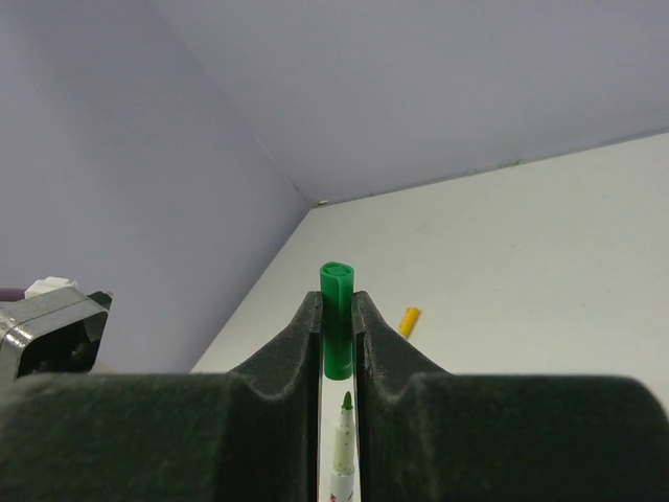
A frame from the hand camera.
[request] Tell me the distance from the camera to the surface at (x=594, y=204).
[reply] I'd estimate 0.476 m.
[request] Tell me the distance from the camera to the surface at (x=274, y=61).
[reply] I'd estimate 0.740 m.
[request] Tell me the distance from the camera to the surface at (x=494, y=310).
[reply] I'd estimate 0.452 m.
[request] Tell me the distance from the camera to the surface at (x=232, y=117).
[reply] I'd estimate 0.881 m.
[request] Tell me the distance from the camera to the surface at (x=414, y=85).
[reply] I'd estimate 0.644 m.
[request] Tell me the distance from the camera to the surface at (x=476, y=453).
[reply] I'd estimate 0.031 m.
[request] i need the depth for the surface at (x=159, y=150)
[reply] Roughly 0.773 m.
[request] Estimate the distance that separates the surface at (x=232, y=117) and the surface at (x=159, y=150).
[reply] 0.183 m
